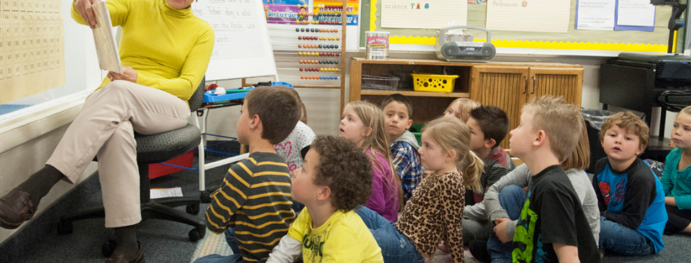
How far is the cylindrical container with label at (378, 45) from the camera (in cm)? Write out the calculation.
Endpoints: (376, 31), (376, 59)
Real size ≈ 18.3 cm
Size in pixels = 59 − 31 = 28 px
Focal length ≈ 500 px
Distance = focal length × real size ÷ size in pixels = 500 × 18.3 ÷ 28 = 326.8 cm
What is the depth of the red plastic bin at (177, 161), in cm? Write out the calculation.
Endpoints: (148, 173), (193, 158)
Real size ≈ 25.4 cm
Size in pixels = √((193 − 148)² + (173 − 158)²) = 47 px
Distance = focal length × real size ÷ size in pixels = 500 × 25.4 ÷ 47 = 270.2 cm
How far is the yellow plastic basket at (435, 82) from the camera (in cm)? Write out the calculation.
Endpoints: (410, 74), (459, 76)
Real size ≈ 31.0 cm
Size in pixels = √((459 − 410)² + (76 − 74)²) = 49 px
Distance = focal length × real size ÷ size in pixels = 500 × 31.0 ÷ 49 = 316.3 cm
